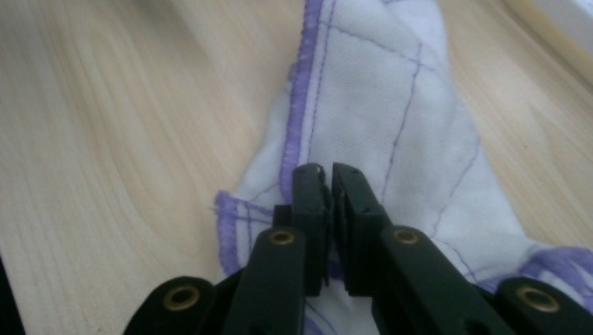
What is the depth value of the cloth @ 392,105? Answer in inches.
3.7
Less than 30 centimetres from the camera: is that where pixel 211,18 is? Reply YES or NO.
YES.
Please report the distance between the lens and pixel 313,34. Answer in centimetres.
9.5
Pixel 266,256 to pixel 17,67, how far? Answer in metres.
0.161
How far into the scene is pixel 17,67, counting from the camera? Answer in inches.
5.6
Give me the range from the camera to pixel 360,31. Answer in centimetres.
9.3
